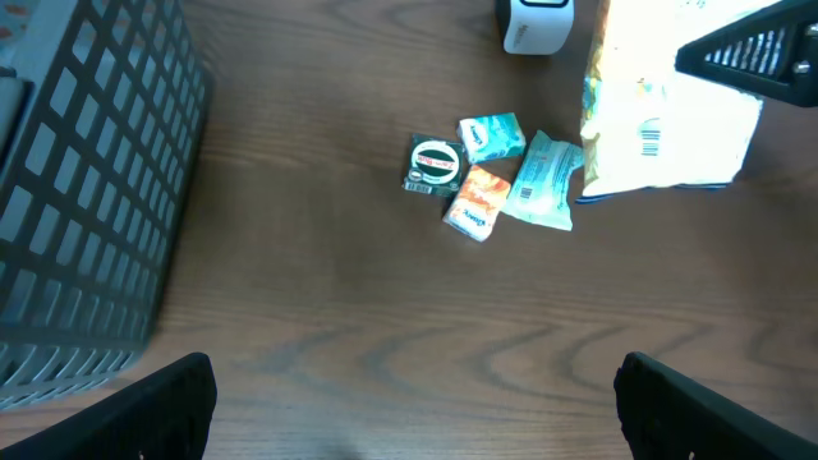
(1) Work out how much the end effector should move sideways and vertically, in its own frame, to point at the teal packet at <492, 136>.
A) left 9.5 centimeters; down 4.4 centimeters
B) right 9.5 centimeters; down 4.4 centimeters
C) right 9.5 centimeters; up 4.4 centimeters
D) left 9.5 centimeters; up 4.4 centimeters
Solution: B)
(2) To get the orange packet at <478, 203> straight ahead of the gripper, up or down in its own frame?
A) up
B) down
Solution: B)
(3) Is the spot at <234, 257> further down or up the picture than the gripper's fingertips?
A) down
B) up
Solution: B)
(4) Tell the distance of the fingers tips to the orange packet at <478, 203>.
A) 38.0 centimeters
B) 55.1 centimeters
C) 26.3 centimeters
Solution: A)
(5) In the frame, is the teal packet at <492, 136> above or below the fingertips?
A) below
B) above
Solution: B)
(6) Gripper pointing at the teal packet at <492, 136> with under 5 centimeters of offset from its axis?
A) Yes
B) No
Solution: B)
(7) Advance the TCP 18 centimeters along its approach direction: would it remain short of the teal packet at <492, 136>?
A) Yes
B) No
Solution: A)
